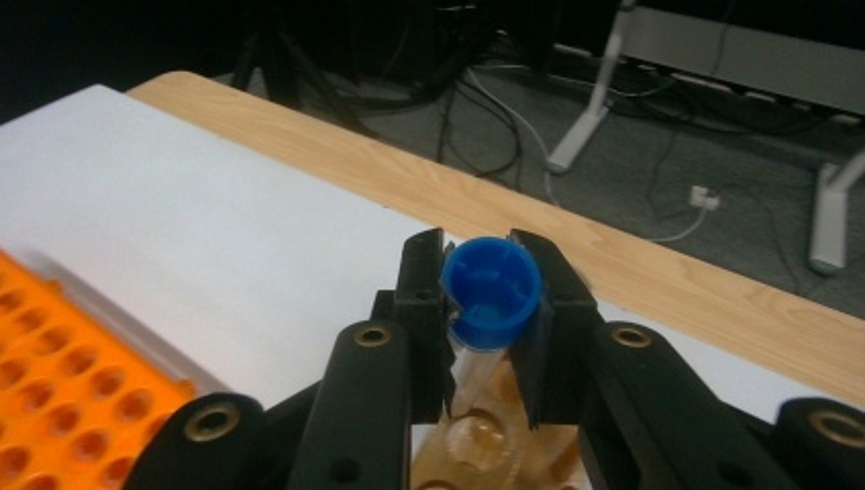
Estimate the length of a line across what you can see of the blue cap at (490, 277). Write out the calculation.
Actual size ≈ 2.2 cm
Opposite edges: (482, 236), (505, 346)
Size in the image = √((505 − 482)² + (346 − 236)²) = 112 px
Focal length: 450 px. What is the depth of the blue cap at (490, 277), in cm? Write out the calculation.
Depth = focal length × actual size ÷ size in the image = 450 × 2.2 ÷ 112 = 8.8 cm
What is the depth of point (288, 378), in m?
0.270
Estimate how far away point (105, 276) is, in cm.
32.0
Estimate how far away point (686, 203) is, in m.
1.322
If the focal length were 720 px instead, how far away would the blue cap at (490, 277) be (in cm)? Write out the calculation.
Depth = focal length × actual size ÷ size in the image = 720 × 2.2 ÷ 112 = 14.1 cm
